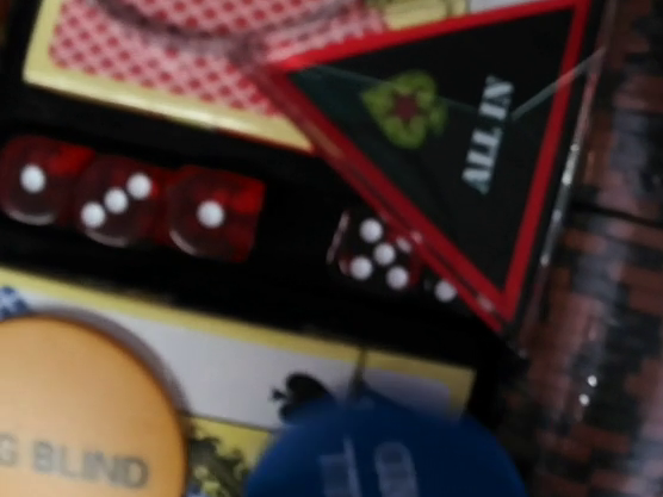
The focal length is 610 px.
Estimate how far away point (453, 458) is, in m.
0.087
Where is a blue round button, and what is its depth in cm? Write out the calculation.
Location: (366, 465)
Endpoints: (259, 462), (512, 462)
Size in pixels = 512 - 259 = 253 px
Actual size ≈ 3.8 cm
Depth = focal length × actual size / size in pixels = 610 × 3.8 / 253 = 9.2 cm
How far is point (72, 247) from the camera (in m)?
0.101
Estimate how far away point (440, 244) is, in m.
0.101
